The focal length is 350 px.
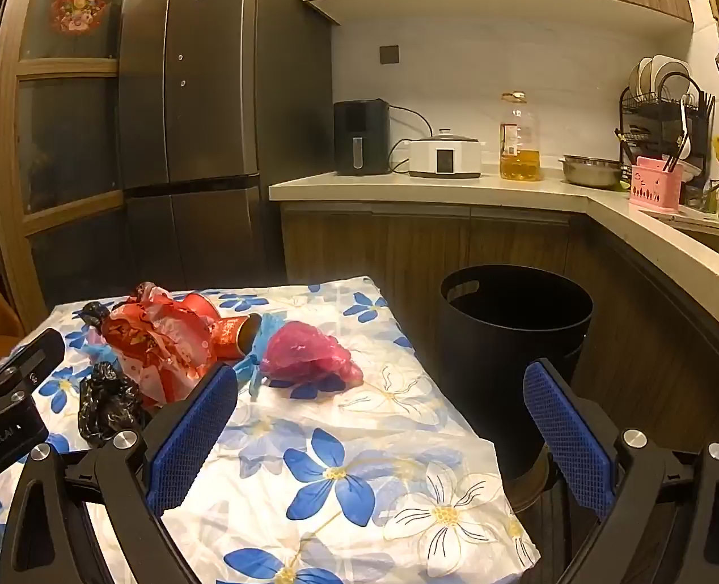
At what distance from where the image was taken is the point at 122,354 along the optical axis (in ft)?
1.081

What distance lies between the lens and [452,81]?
4.126ft

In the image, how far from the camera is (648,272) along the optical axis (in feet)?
1.537

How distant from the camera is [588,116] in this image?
1.114 m

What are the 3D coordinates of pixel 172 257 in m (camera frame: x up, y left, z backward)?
(0.122, 0.719, -1.207)

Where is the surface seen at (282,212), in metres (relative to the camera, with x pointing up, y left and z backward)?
(0.265, 0.259, -1.135)

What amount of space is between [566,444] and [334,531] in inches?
9.22

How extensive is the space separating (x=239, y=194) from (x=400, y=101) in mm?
838

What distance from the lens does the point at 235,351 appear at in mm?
395

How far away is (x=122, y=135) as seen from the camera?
1092 millimetres

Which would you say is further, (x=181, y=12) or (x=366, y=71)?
(x=366, y=71)

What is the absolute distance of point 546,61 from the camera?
1083 millimetres

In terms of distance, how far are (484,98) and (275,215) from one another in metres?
0.981

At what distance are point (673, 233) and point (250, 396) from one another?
708mm

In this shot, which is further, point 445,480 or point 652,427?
point 652,427

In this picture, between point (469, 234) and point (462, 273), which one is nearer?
point (462, 273)

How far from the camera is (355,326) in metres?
0.554

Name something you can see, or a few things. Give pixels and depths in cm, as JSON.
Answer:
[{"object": "crumpled black bag", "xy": [109, 400], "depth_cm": 27.8}, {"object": "black bin", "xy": [514, 341], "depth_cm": 36.2}, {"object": "red can", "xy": [233, 335], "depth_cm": 39.9}, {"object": "red printed plastic bag", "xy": [160, 341], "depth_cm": 33.1}, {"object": "counter cabinets", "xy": [438, 244], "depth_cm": 100.4}, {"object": "pink bag", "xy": [310, 355], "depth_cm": 36.8}]
